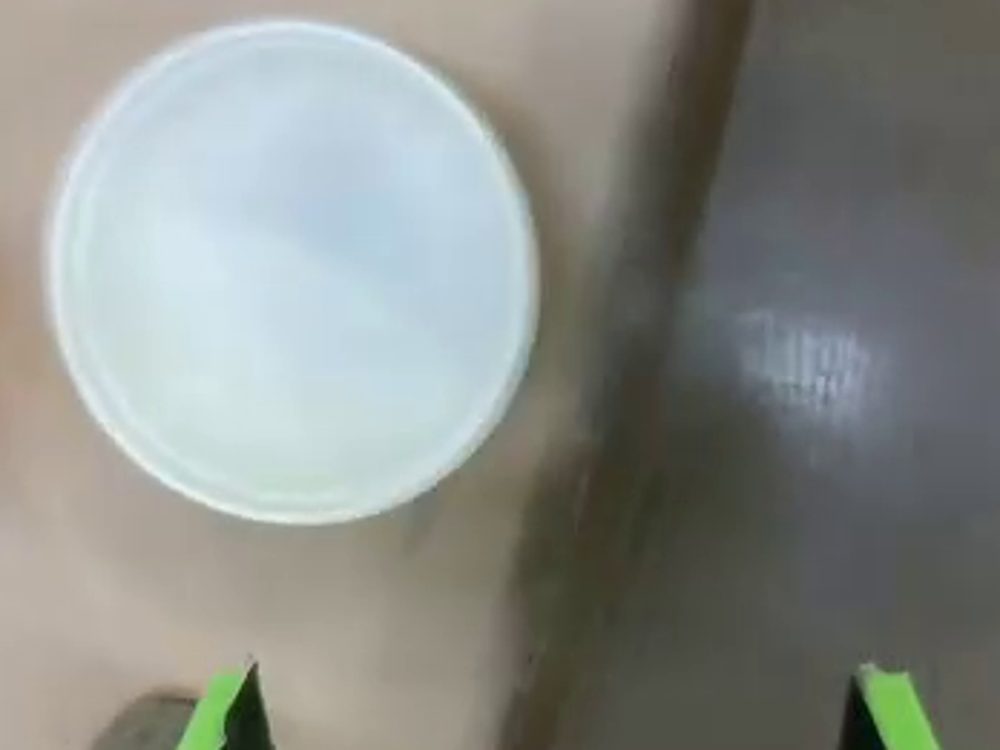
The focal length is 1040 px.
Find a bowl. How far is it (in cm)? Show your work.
Pixel: (294, 268)
Edge pixels: (291, 21), (291, 524)
Apparent size = 524 - 21 = 503 px
True size ≈ 12.8 cm
Distance from the camera = focal length × true size / apparent size = 1040 × 12.8 / 503 = 26.5 cm
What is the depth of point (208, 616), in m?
0.291
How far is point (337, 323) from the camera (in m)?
0.273
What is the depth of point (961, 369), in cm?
27.0
